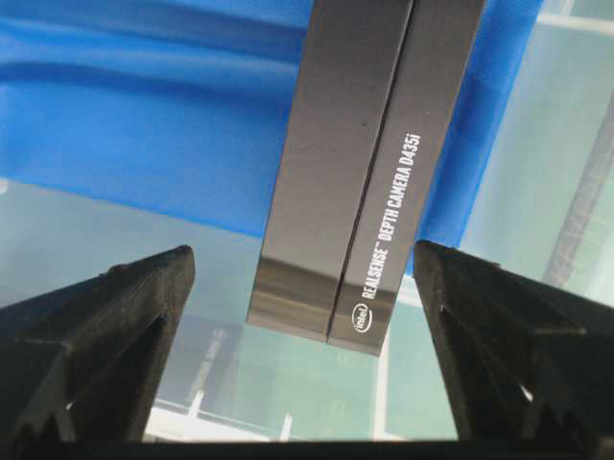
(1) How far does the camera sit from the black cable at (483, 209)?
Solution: Not in the image.
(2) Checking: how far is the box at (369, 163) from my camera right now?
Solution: 20.9 cm.
